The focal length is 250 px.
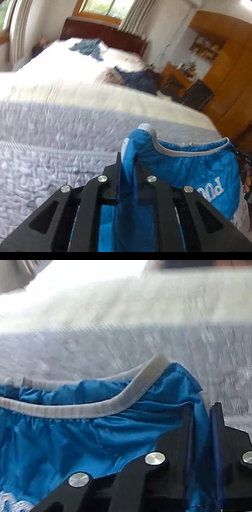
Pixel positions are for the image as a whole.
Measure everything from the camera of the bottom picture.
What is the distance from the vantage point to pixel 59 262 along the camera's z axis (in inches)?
64.91

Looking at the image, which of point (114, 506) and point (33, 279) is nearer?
point (114, 506)

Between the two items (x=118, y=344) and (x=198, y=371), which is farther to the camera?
(x=118, y=344)

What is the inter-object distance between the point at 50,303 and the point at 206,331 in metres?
0.367

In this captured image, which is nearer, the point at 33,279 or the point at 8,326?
the point at 8,326

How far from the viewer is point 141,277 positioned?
474 millimetres

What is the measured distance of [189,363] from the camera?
0.305 m

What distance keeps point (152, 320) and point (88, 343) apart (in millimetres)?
108

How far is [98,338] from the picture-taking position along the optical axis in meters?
0.392

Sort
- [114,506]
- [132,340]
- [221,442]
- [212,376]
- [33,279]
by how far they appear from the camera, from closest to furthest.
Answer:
[114,506], [221,442], [212,376], [132,340], [33,279]

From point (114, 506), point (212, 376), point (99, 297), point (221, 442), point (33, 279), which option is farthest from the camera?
point (33, 279)

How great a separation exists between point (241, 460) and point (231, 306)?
13.08 inches

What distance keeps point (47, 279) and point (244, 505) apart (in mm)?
1720

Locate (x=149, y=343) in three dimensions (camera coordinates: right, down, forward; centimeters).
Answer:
(3.3, -6.0, 34.9)

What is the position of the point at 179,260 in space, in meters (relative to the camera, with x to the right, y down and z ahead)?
(0.116, -0.297, 0.524)

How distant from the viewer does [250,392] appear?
253 mm

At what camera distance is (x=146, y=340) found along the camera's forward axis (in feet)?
1.163

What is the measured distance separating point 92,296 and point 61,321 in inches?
3.24

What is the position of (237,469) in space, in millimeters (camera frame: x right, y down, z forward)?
(35, 30, 74)

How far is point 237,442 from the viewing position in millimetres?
86

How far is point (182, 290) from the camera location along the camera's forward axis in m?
0.407

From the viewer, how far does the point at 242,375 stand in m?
0.268

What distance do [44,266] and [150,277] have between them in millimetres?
1902
